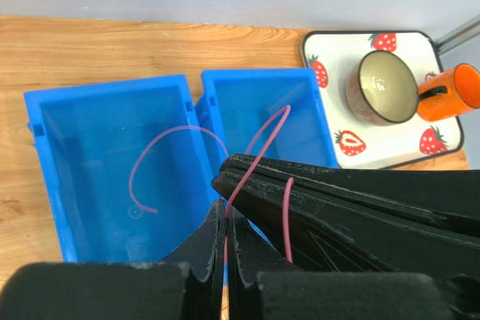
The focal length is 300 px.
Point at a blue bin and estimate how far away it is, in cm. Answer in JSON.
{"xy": [96, 123], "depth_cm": 34.9}
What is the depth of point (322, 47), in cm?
54.0
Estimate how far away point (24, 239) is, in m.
0.34
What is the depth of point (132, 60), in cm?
42.1
